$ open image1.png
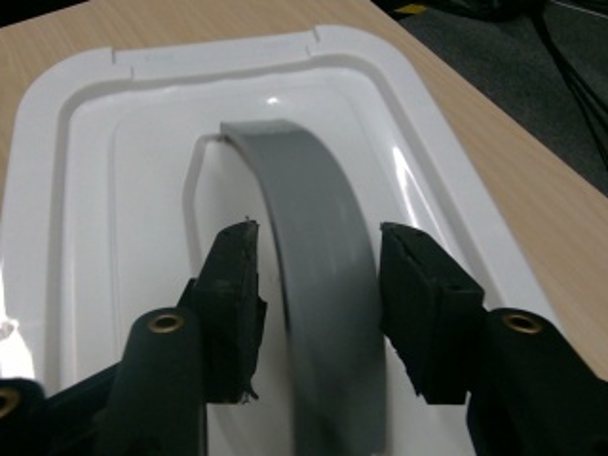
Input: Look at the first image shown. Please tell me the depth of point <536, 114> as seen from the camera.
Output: ~1303 millimeters
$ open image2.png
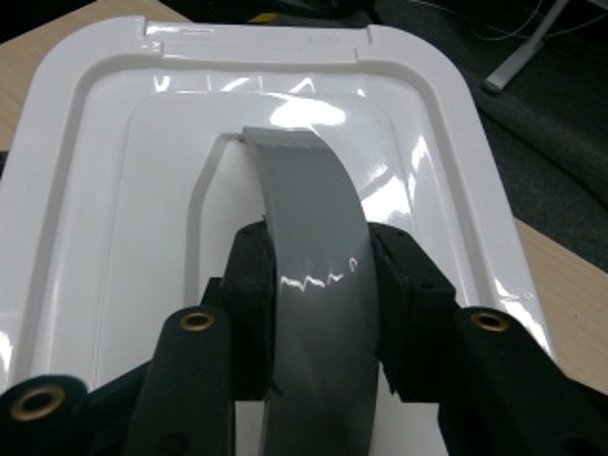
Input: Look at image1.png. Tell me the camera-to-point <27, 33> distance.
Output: ~359 millimeters
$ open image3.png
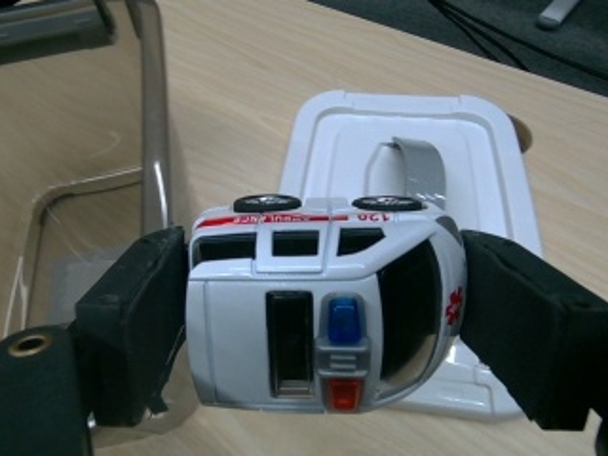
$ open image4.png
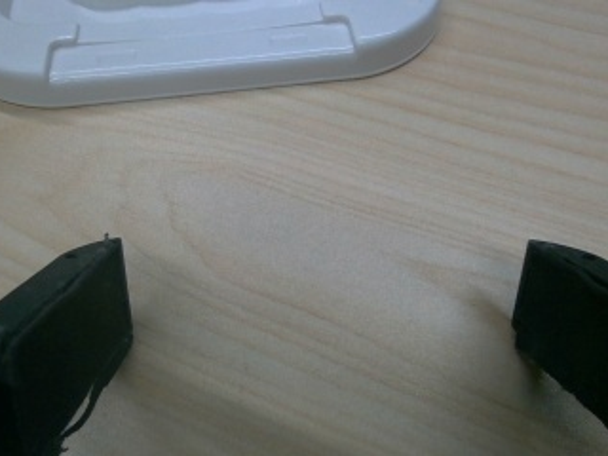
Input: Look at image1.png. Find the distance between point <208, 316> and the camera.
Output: ~73 millimeters
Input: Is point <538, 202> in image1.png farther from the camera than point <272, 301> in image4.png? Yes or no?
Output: yes
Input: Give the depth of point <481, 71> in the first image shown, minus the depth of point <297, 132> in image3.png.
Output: 1048 millimeters
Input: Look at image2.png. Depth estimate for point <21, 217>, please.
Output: ~157 millimeters
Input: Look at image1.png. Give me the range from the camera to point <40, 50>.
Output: ~351 millimeters
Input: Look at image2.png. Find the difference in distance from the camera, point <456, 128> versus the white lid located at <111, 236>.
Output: ~35 millimeters
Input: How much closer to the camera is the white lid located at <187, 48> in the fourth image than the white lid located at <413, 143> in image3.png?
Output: 151 millimeters
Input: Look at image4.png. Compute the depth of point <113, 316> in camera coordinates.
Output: ~76 millimeters
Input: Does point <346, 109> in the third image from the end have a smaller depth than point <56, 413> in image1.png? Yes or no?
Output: no
